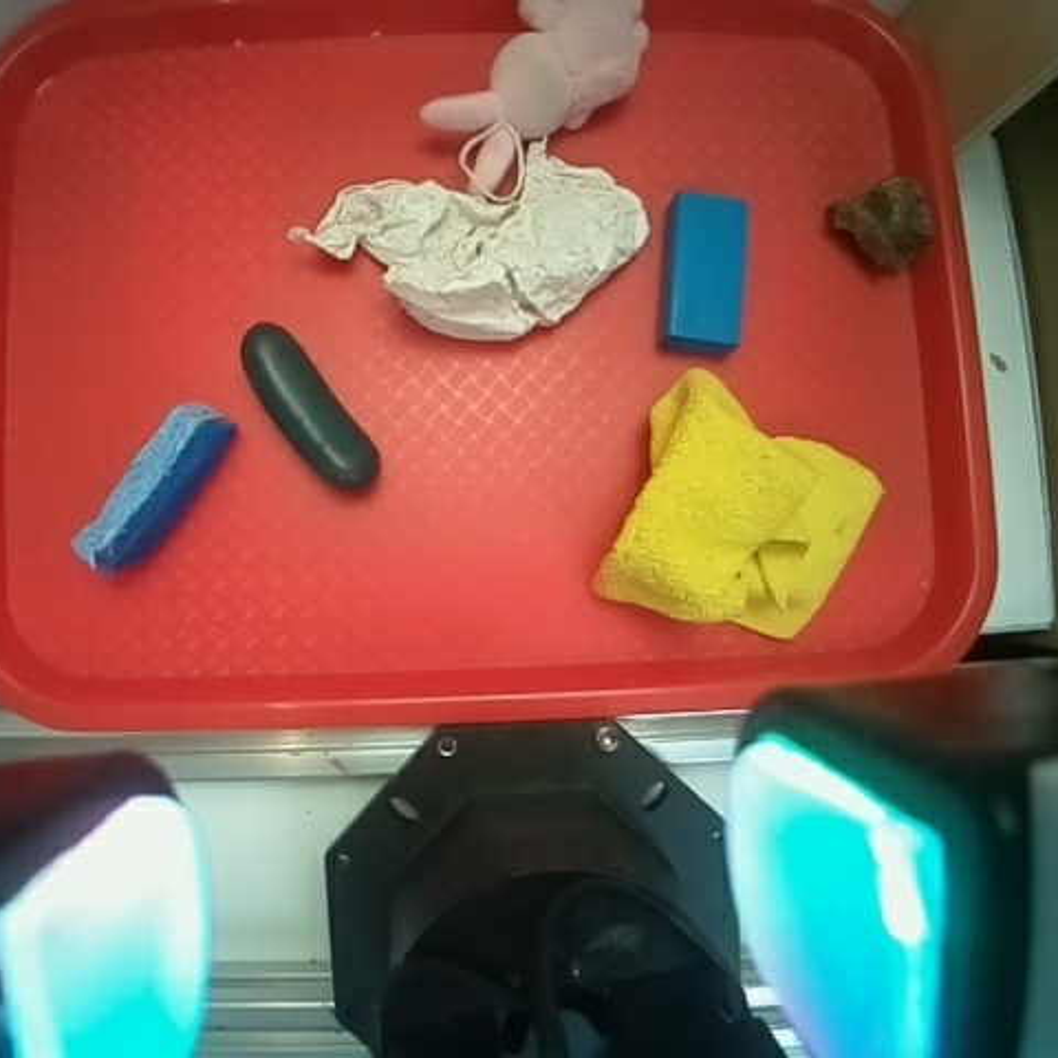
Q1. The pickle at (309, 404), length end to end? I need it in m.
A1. 0.078 m

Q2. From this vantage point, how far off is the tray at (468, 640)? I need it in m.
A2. 0.286 m

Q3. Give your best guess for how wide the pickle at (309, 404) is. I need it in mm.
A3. 24 mm

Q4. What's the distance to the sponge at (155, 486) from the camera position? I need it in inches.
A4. 10.2 in

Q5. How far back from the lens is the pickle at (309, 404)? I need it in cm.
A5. 27.3 cm

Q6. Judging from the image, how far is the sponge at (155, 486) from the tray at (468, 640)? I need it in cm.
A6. 13.0 cm

